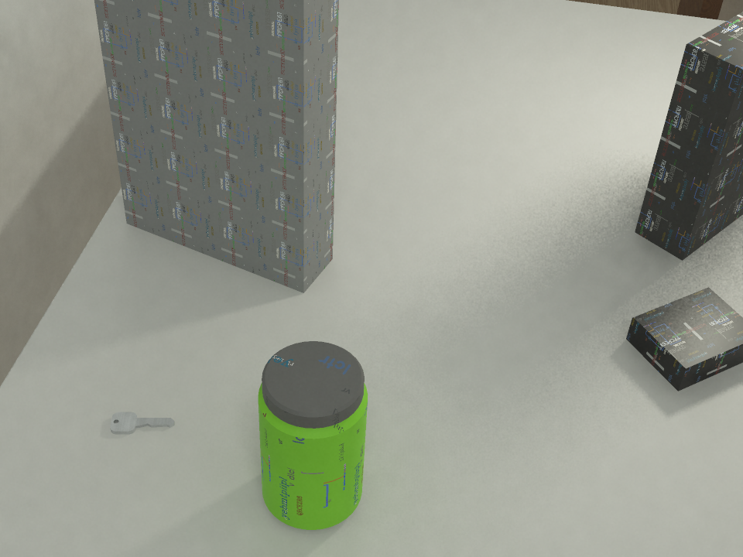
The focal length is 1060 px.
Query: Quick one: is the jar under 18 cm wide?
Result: yes
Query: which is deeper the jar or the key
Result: the key
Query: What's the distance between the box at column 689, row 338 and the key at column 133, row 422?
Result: approximately 46.3 cm
